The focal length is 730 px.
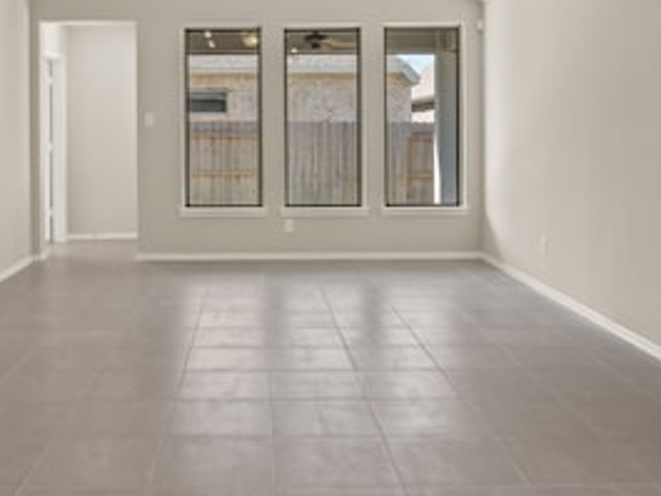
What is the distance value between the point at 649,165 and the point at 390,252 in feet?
11.1

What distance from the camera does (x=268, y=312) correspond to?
16.9 ft

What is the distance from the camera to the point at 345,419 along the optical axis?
3.33 m

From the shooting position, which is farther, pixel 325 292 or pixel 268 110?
pixel 268 110

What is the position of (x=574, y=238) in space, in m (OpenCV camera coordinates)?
(1.67, -0.10, 5.33)

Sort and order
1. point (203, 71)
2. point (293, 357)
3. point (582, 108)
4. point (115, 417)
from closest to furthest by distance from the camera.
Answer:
point (115, 417) → point (293, 357) → point (582, 108) → point (203, 71)

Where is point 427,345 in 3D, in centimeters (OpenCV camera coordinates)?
(54, 54, 448)

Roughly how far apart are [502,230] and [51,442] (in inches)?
188

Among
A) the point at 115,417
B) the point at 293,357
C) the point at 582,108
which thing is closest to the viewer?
the point at 115,417

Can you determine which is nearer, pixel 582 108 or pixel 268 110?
pixel 582 108

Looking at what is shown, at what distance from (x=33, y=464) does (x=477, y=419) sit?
6.06 feet

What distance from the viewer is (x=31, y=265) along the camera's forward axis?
6729 millimetres

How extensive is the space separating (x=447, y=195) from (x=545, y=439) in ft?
14.6

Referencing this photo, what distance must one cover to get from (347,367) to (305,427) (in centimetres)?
82

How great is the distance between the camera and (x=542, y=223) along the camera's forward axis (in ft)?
19.4

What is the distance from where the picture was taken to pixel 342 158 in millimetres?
7336

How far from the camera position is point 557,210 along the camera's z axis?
5607mm

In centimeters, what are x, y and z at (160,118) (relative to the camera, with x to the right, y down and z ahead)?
(-169, -129, 698)

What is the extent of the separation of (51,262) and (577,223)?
4.70 m

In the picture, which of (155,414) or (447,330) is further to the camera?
(447,330)

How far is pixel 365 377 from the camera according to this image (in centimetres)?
388

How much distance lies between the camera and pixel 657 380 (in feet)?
13.1

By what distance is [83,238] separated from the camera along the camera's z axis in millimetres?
8581
